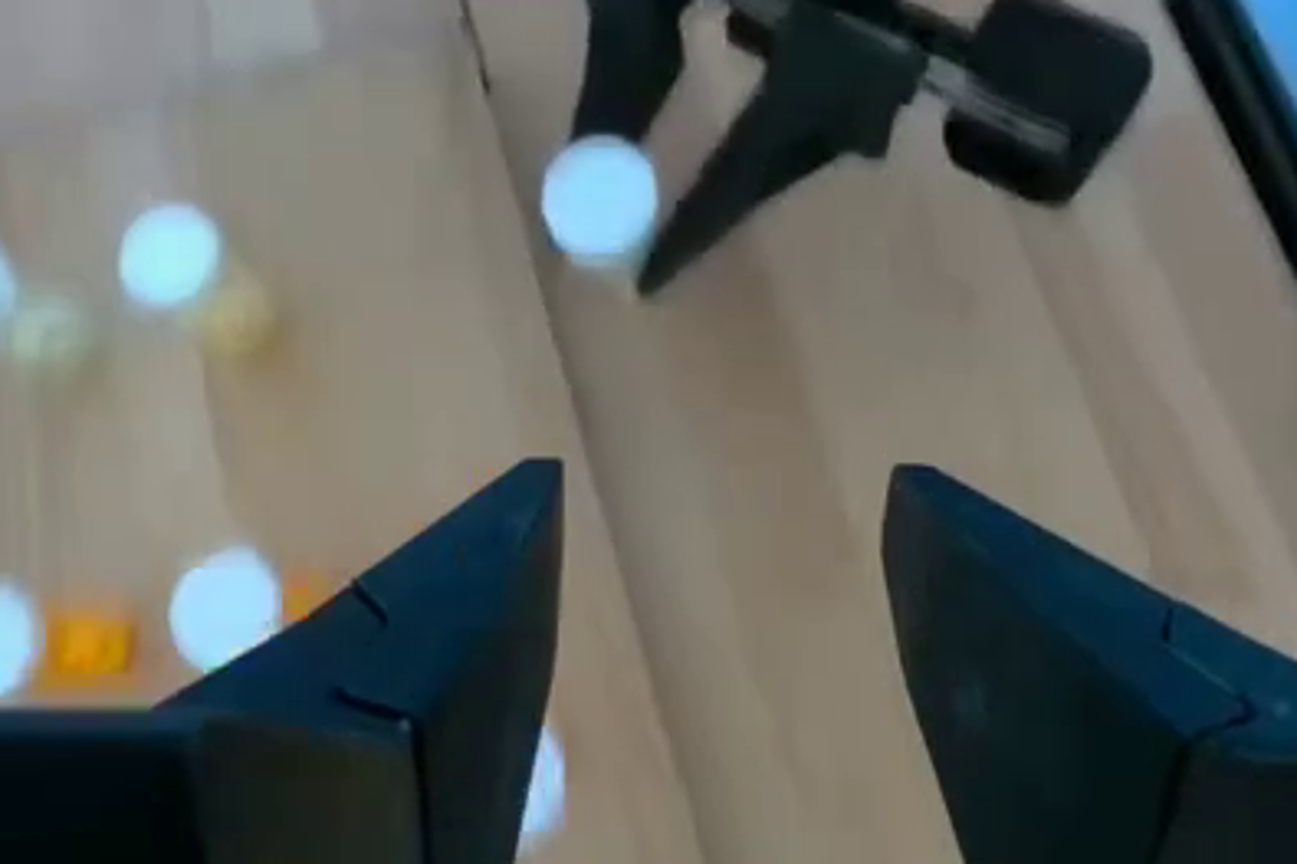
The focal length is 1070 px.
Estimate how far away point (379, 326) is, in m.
0.349
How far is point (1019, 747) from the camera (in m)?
0.075
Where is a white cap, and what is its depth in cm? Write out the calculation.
Pixel: (599, 182)
Edges: (600, 136), (600, 267)
Apparent span = 267 − 136 = 131 px
Physical span ≈ 3.1 cm
Depth = focal length × physical span / apparent span = 1070 × 3.1 / 131 = 25.3 cm
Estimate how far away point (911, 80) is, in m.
0.248
